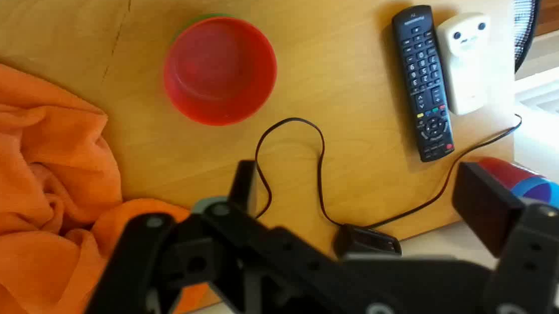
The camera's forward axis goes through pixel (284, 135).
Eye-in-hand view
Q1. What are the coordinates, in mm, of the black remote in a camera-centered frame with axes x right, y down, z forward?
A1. (158, -136, 451)

